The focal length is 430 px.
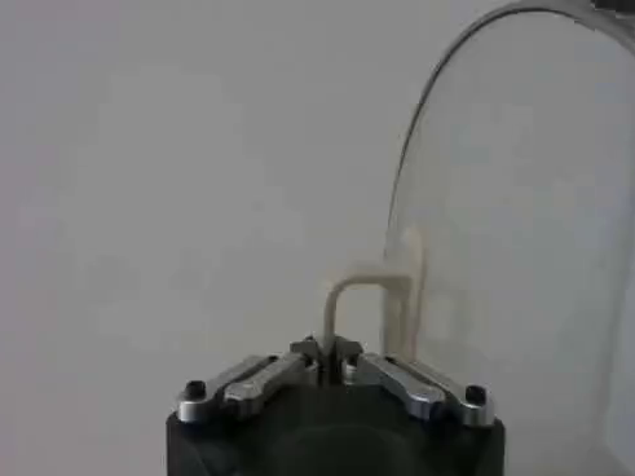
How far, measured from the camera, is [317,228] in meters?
0.510

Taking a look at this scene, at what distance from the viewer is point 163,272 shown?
0.527 meters

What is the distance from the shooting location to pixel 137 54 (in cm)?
48.1

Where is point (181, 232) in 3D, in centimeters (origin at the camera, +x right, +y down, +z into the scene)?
(-16.6, -0.7, 51.7)

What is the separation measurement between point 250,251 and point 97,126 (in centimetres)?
23.7

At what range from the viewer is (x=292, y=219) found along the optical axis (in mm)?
509

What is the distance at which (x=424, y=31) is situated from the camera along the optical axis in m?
0.451

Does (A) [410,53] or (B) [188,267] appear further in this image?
(B) [188,267]

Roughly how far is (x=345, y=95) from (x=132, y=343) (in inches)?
16.15

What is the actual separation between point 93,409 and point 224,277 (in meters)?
0.269

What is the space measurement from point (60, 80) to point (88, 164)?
102mm

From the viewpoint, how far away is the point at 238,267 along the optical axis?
525 millimetres

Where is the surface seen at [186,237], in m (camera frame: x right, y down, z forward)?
(-0.160, -0.001, 0.518)

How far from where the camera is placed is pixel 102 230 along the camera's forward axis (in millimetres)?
523

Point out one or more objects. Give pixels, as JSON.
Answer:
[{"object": "pale loop handle", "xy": [374, 304]}]

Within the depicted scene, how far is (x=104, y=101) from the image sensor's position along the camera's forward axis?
0.494 m
